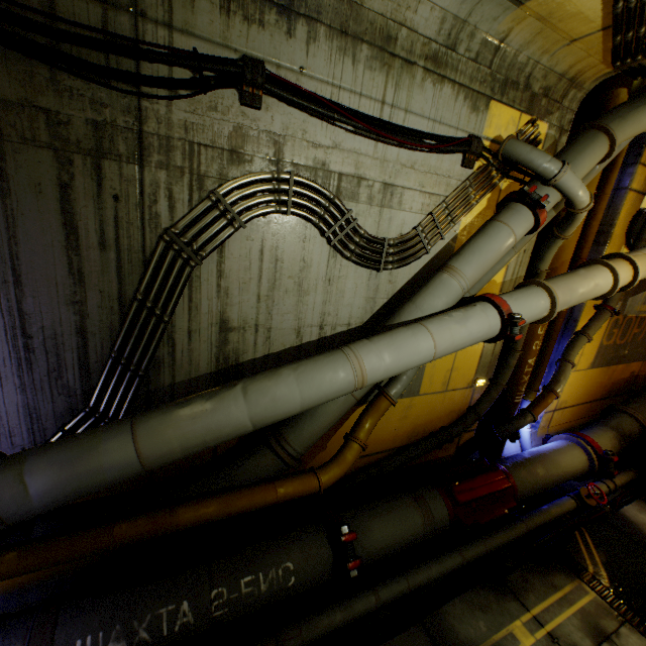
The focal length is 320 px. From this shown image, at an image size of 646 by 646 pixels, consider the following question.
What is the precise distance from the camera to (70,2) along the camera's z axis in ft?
7.98

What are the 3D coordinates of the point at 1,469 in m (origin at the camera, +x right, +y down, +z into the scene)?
(-2.30, 1.05, 2.31)

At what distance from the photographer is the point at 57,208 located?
2781mm

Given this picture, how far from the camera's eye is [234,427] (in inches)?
111

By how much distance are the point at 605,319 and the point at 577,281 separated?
3.29 metres

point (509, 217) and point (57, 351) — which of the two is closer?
point (57, 351)

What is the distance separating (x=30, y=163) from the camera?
8.61ft

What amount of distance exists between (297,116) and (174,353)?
2866mm

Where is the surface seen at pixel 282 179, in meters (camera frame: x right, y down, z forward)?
(-0.43, -1.53, 3.43)

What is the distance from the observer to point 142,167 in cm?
295

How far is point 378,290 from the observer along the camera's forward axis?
4527 mm

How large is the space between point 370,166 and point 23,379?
428cm

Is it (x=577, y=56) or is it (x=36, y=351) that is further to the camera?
(x=577, y=56)

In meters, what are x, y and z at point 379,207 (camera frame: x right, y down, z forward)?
(0.71, -1.47, 4.12)

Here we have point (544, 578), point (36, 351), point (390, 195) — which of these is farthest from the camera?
point (544, 578)

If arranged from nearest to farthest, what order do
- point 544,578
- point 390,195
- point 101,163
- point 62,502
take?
1. point 62,502
2. point 101,163
3. point 390,195
4. point 544,578

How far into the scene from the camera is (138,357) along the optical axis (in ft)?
11.1

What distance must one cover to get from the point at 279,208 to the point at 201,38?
1.53 metres

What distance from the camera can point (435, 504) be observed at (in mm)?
4953

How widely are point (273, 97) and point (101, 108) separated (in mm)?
1508

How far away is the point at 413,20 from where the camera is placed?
3535mm

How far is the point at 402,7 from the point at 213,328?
4.01m

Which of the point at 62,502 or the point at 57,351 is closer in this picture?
the point at 62,502
